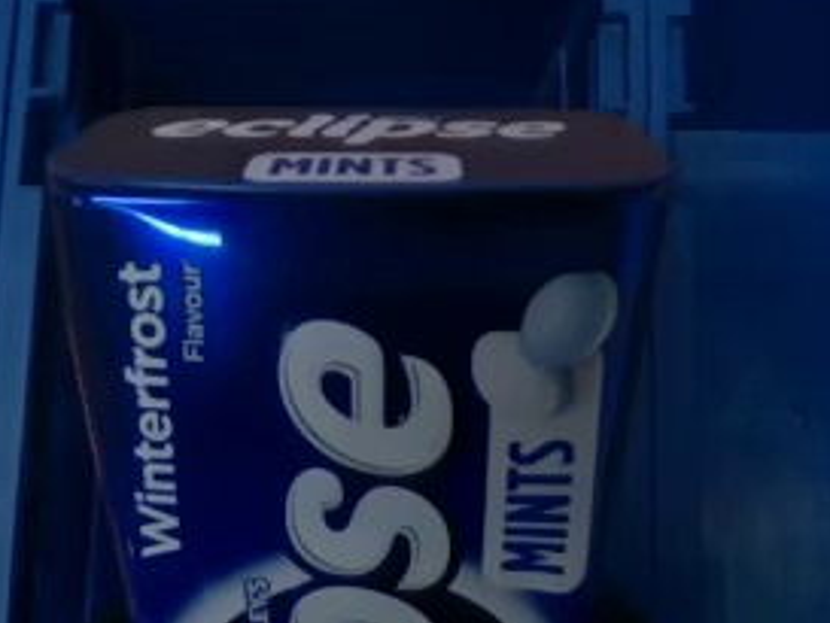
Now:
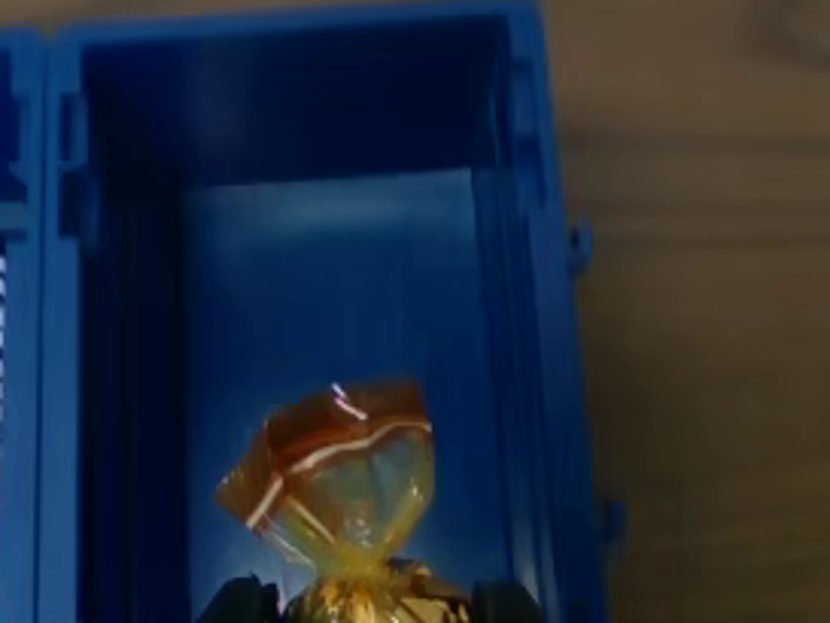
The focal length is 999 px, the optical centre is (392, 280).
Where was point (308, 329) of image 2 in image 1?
[768, 307]
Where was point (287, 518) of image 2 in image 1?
moved
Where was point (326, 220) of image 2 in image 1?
[792, 180]
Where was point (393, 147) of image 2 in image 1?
out of view
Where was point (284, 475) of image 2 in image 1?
moved
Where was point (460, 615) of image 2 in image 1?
on the gripper
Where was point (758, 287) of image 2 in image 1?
out of view
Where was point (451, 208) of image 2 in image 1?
out of view
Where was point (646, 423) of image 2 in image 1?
out of view
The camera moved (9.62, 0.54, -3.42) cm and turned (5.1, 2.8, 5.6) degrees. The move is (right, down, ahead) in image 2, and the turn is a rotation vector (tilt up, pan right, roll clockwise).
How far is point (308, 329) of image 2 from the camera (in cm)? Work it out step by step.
Same point in image 1: (768, 307)
Lens distortion: small
With the camera's turn undone = (768, 307) rotated by (-5.1, -2.8, -5.6) degrees = (720, 361)
Disparity in x = 720 - 308 = 412 px
Pixels from centre = 720 - 392 = 328 px
Depth = (focal length · move right - pixels from centre · move ahead) / disparity = (999 · 9.62 - 328 · (-3.42)) / 412 = (9610.38 - (-1121.76)) / 412 = 10732.14 / 412 = 26.0 cm
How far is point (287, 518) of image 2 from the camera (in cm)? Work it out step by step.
Same point in image 1: it moved, so can't triangulate
Depth ≈ 8.9 cm
